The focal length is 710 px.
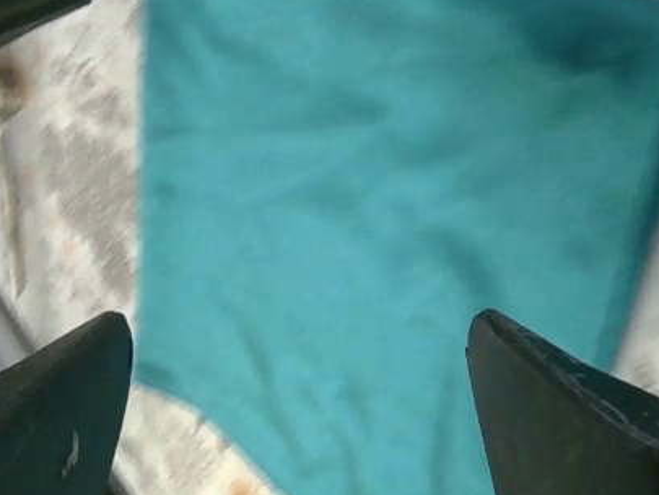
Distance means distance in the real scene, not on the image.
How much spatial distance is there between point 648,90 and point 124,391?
0.443 feet

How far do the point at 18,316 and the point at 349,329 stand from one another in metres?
0.455

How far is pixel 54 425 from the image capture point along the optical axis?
0.102m

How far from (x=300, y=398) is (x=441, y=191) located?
0.412 ft

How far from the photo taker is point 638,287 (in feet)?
0.587

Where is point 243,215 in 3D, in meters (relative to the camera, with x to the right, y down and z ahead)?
(-0.037, -0.014, 0.302)

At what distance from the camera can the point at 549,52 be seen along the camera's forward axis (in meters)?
0.180

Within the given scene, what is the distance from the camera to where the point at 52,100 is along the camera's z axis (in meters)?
0.440

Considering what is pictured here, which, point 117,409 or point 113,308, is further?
point 113,308

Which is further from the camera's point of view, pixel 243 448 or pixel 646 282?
pixel 243 448

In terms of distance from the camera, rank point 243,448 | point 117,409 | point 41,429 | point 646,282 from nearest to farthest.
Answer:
point 41,429, point 117,409, point 646,282, point 243,448

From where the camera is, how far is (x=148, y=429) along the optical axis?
1.459 feet

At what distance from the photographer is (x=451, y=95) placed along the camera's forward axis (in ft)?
0.676

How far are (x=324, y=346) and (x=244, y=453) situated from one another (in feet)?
0.335

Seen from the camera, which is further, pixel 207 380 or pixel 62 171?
pixel 62 171

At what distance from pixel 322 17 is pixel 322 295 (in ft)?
0.338

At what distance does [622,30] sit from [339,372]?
0.162m

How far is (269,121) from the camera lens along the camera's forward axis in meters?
0.274

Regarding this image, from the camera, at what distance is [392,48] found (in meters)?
0.220

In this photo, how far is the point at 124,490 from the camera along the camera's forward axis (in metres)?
0.510

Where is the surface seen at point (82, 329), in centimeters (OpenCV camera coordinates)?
(-4.5, 1.5, 12.5)

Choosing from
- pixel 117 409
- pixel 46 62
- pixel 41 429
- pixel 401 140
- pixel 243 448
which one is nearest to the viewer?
pixel 41 429

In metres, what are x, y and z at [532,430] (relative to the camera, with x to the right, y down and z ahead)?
(0.031, 0.028, 0.110)
